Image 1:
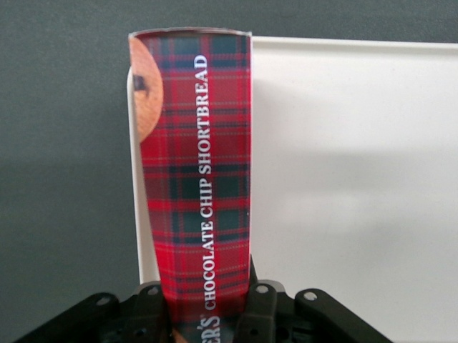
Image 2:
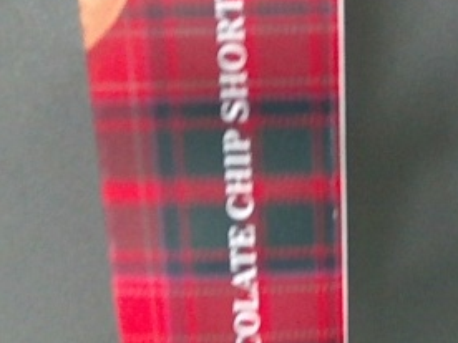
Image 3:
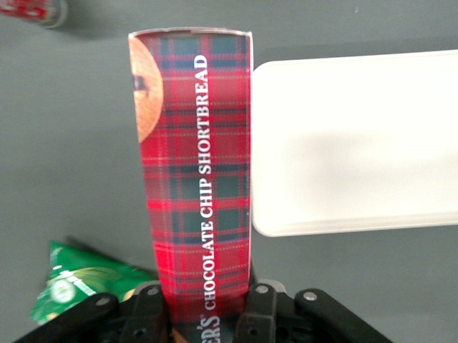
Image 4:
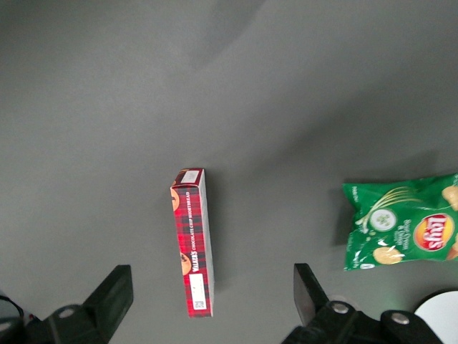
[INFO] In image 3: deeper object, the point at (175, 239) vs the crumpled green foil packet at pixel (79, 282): crumpled green foil packet at pixel (79, 282)
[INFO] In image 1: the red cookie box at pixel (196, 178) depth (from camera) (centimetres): 10.0
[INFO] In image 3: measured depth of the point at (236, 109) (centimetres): 9.6
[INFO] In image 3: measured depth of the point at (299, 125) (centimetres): 40.4
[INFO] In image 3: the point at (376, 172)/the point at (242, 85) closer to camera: point at (242, 85)
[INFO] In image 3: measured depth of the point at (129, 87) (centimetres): 38.5
